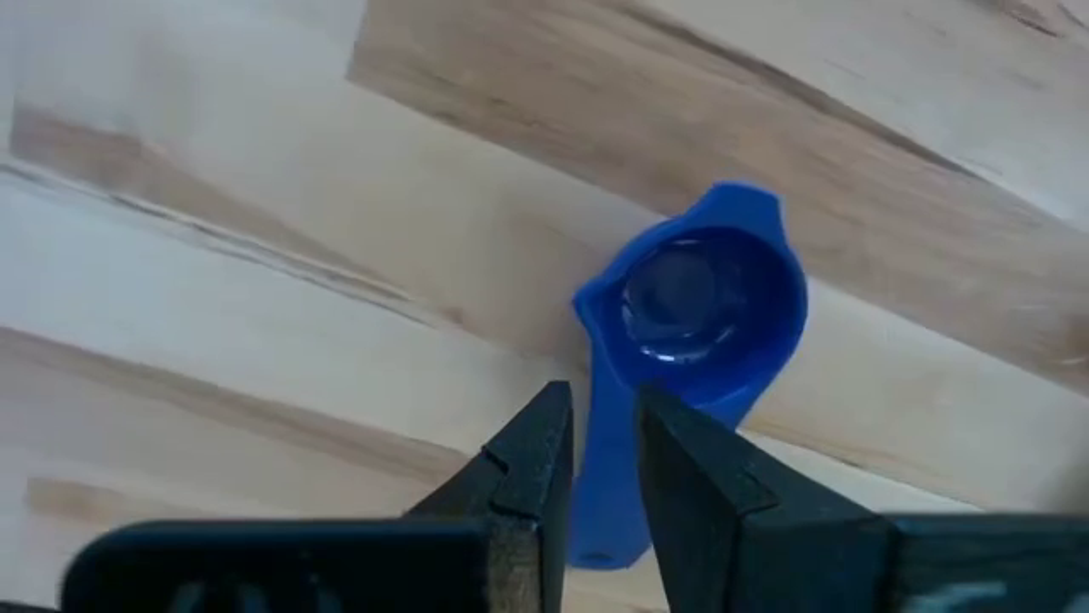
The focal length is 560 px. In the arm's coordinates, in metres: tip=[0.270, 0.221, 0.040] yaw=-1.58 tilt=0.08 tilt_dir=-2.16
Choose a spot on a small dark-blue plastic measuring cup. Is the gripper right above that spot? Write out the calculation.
Small dark-blue plastic measuring cup: at (706, 315)
Spot straight below the gripper: (591, 338)
Error right in the picture ≈ 0.035 m
Error up in the picture ≈ -0.003 m
Picture right, in the arm's axes = (cos(yaw), sin(yaw)) = (cos(-1.58), sin(-1.58)) = (-0.009, -1.000)
Picture up, in the arm's axes = (-sin(yaw), cos(yaw)) = (1.000, -0.009)
Move = error right * picture right + error up * picture up = 0.035 * (-0.009, -1.000) + (-0.003) * (1.000, -0.009) = (-0.003, -0.035) m
Target = tip + move = (0.270, 0.221) + (-0.003, -0.035) = (0.267, 0.186) m
Length of the move = sqrt((-0.003)^2 + (-0.035)^2) = 0.035 m
Lined up (within 0.02 m)? 0.035 >= 0.02, so no
